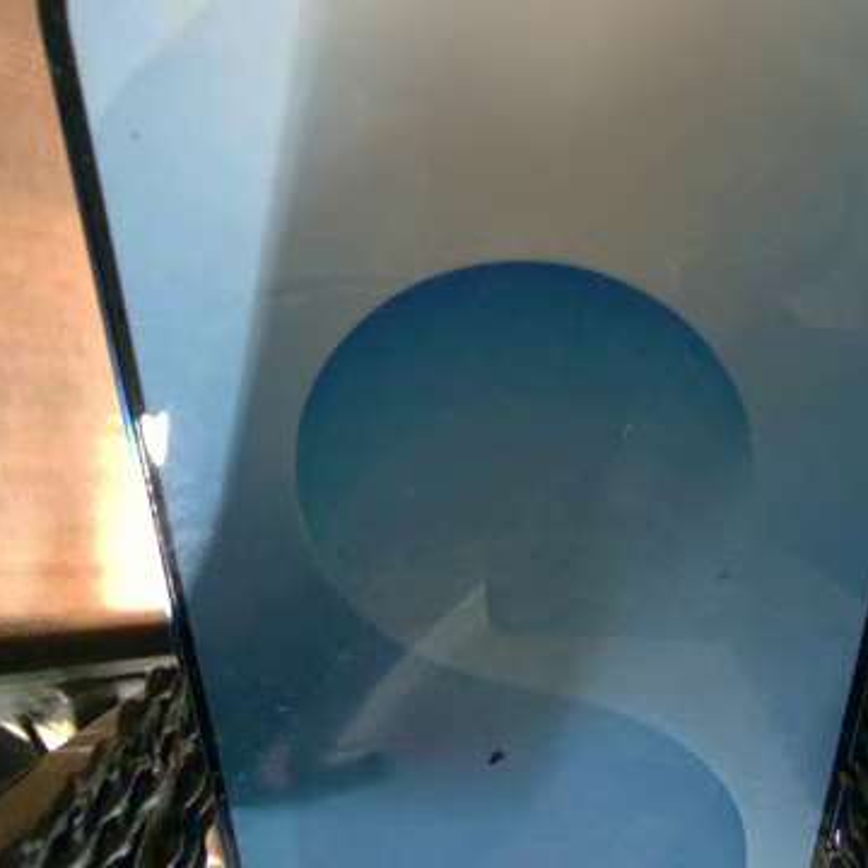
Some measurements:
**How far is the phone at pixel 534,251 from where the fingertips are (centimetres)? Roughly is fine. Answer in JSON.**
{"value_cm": 6}

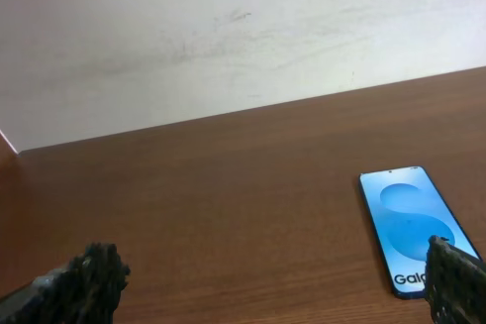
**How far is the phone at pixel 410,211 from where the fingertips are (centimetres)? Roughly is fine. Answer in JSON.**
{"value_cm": 26}

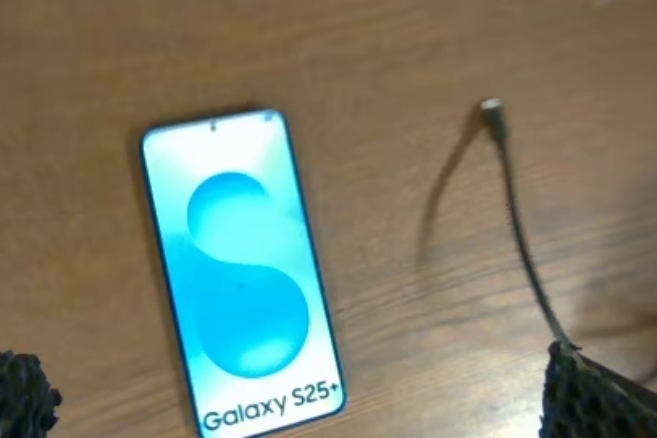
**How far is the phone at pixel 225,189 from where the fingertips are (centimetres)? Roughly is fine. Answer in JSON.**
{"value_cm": 18}

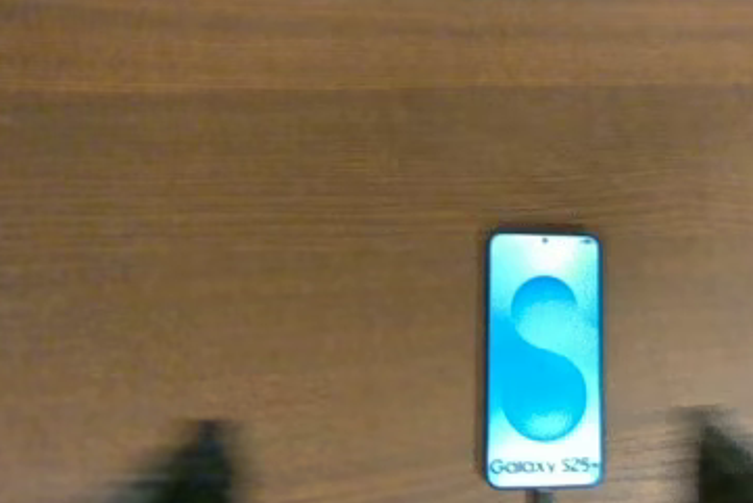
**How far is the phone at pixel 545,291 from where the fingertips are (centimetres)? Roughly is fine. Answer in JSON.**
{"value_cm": 34}

